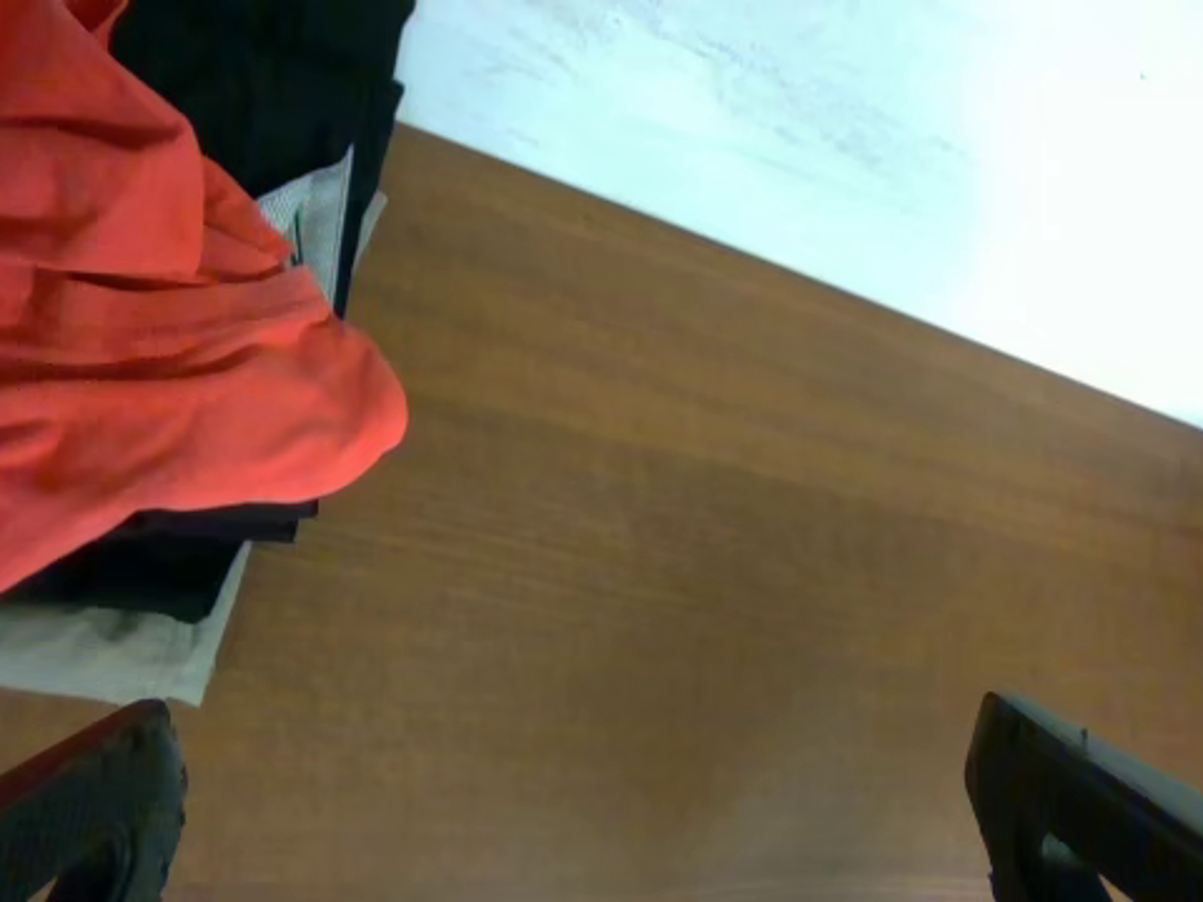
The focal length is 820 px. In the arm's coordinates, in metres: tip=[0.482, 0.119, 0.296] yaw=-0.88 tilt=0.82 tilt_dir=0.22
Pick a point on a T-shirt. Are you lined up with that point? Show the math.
T-shirt: pixel (16, 352)
Going straight down, the gripper lands at: (275, 678)
Error right in the picture ~ -0.104 m
Error up in the picture ~ 0.107 m
Picture right, in the arm's axes = (cos(yaw), sin(yaw)) = (cos(-0.88), sin(-0.88)) = (0.637, -0.771)
Picture up, in the arm's axes = (-sin(yaw), cos(yaw)) = (0.771, 0.637)
Move = error right * picture right + error up * picture up = -0.104 * (0.637, -0.771) + 0.107 * (0.771, 0.637) = (0.016, 0.148) m
Goal = tip + move = (0.482, 0.119) + (0.016, 0.148) = (0.498, 0.267) m
Distance to move = sqrt(0.016**2 + 0.148**2) = 0.149 m
Lined up (within 0.02 m)? 0.149 >= 0.02, so no
